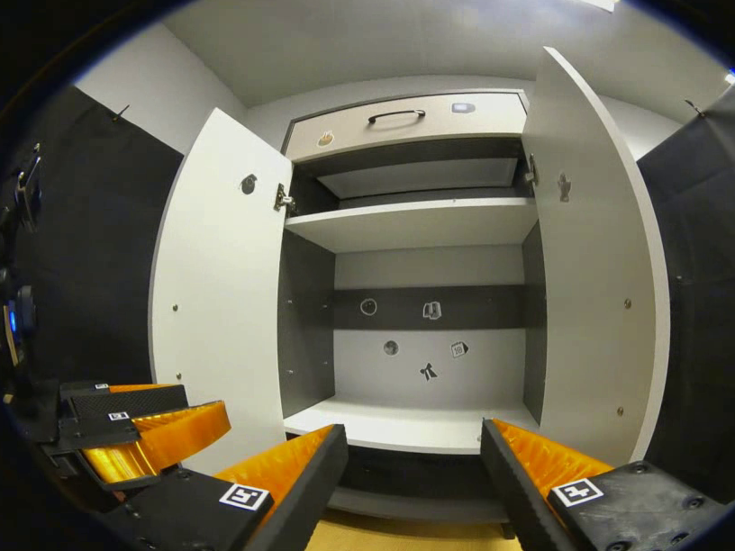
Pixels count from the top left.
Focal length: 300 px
**Estimate the camera's range to the spot at (448, 301). (Unit: centimetres)**
Approx. 67.7 centimetres

**How far off is the spot at (472, 286) from whoever took this picture? (Unit: centimetres)**
Approx. 66.5 centimetres

**Can you measure the spot at (520, 332) to the spot at (383, 183)? (Unit: centimetres)**
Approx. 56.2 centimetres

